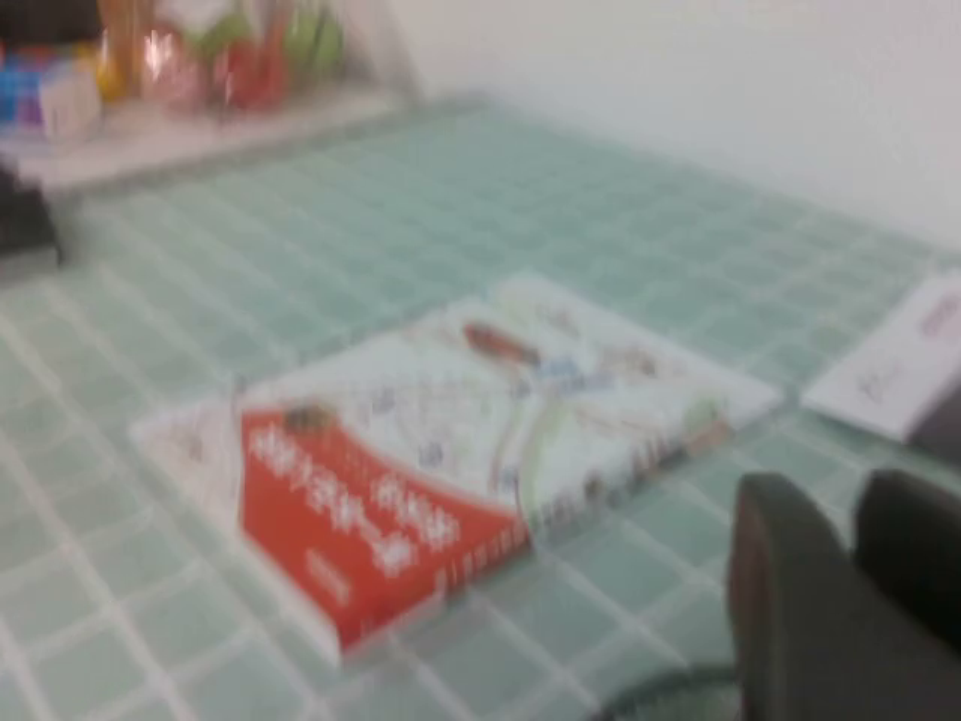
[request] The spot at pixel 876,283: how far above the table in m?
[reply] 0.000 meters
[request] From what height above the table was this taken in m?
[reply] 0.278 meters
